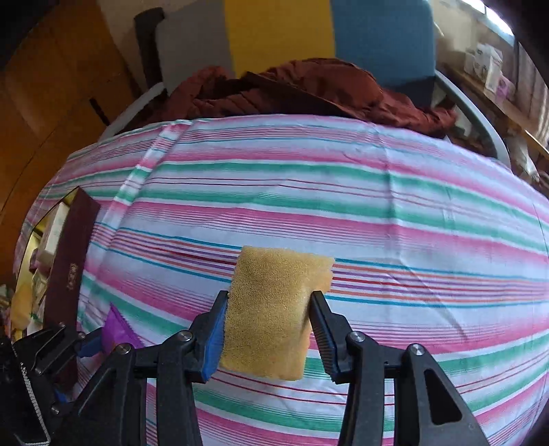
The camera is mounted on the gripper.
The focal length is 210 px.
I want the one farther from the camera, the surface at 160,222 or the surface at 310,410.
The surface at 160,222
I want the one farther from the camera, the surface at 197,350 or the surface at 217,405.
The surface at 217,405
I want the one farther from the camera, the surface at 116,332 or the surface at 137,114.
The surface at 137,114
